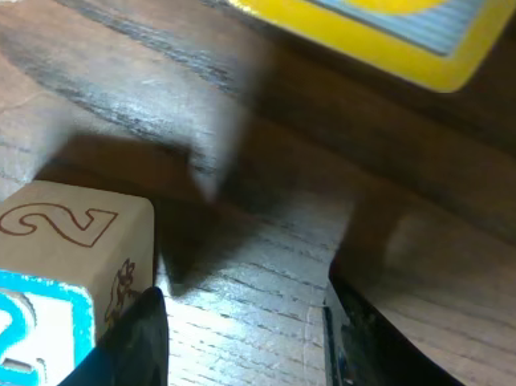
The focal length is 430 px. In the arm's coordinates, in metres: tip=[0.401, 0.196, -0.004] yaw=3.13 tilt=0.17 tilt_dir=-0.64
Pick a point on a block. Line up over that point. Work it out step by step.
Block: pixel (35, 279)
Where the gripper would land: (235, 301)
Error right in the image: about -0.029 m
Error up in the image: about 0.022 m
Image right, in the arm's axes = (cos(yaw), sin(yaw)) = (cos(3.13), sin(3.13)) = (-1.000, 0.012)
Image up, in the arm's axes = (-sin(yaw), cos(yaw)) = (-0.012, -1.000)
Move = error right * image right + error up * image up = -0.029 * (-1.000, 0.012) + 0.022 * (-0.012, -1.000) = (0.029, -0.022) m
New position = tip + move = (0.401, 0.196) + (0.029, -0.022) = (0.430, 0.174) m
Length of the move = sqrt(0.029^2 + (-0.022)^2) = 0.036 m
Lined up to begin with (within 0.02 m)? 0.036 >= 0.02, so no
